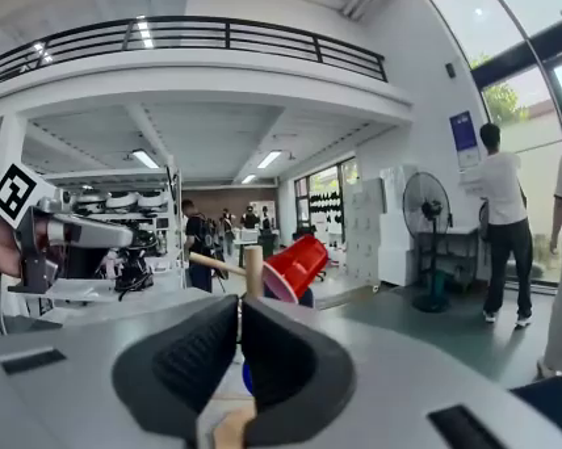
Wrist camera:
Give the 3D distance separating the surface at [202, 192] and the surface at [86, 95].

About 378 centimeters

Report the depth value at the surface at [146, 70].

About 131 centimeters

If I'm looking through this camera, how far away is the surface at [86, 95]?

About 112 centimeters

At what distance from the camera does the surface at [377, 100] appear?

About 233 centimeters

